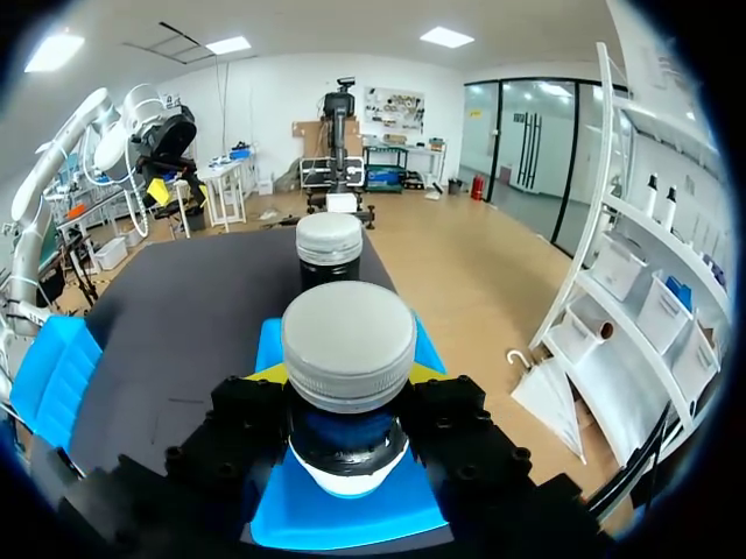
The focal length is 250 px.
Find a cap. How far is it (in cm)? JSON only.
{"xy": [343, 381], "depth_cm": 6.2}
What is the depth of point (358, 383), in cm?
6.3
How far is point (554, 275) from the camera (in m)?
1.887
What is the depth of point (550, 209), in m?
2.501
